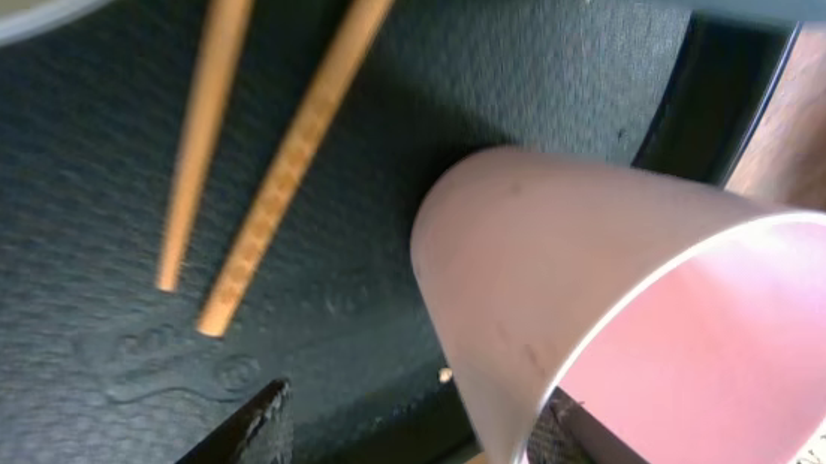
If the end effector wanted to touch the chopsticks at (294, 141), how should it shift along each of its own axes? The fingertips need to go 31 millimeters to the left, 37 millimeters up and 55 millimeters forward.
